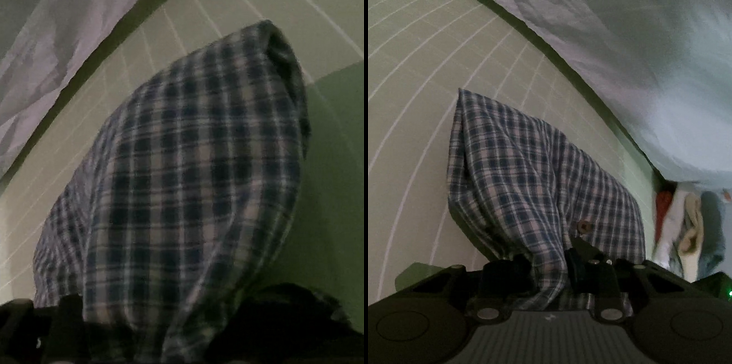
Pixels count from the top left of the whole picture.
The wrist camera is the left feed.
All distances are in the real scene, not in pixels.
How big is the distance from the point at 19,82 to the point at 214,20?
308 mm

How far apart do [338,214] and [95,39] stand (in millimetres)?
368

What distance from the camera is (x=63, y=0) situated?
30.3 cm

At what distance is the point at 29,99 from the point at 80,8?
0.568ft

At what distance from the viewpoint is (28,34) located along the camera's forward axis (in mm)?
325

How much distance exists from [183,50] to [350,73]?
15.1cm

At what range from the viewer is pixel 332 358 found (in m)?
0.055

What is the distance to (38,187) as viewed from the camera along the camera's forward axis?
0.476m

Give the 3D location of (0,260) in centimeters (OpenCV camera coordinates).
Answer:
(-39.6, 16.7, 56.1)

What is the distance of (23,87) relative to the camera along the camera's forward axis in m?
0.395

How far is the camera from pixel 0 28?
0.299 meters

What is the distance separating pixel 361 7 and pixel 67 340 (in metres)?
0.217

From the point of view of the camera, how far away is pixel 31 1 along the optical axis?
0.943 feet

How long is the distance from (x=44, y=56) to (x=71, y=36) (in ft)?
0.160

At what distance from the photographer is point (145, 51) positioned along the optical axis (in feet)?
0.968

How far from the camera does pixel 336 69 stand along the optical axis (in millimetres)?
150

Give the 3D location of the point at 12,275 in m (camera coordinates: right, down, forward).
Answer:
(-0.329, 0.179, 0.501)

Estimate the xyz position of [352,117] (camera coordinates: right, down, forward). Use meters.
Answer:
(0.092, -0.035, 0.141)
